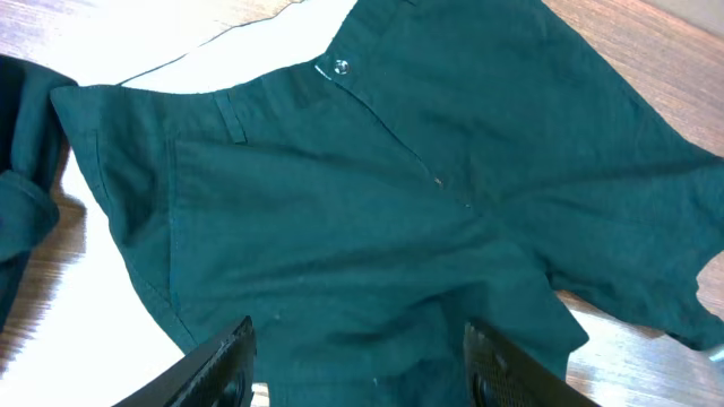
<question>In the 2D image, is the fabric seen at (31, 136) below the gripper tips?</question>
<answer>no</answer>
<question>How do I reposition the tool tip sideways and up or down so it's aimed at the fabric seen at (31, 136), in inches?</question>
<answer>left: 9.2 / up: 0.1</answer>
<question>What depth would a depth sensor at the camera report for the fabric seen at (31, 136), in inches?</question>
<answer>10.1</answer>
